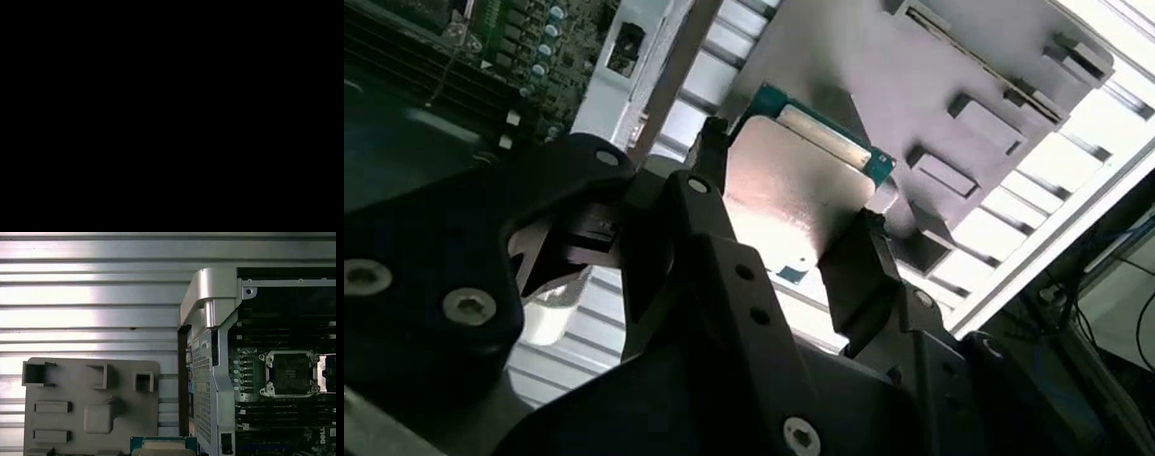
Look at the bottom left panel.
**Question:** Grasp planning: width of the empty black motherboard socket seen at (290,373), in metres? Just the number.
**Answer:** 0.064

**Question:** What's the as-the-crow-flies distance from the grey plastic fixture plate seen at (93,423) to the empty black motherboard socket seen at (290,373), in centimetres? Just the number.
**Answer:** 31.5

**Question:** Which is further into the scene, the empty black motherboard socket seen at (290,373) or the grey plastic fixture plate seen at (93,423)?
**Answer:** empty black motherboard socket

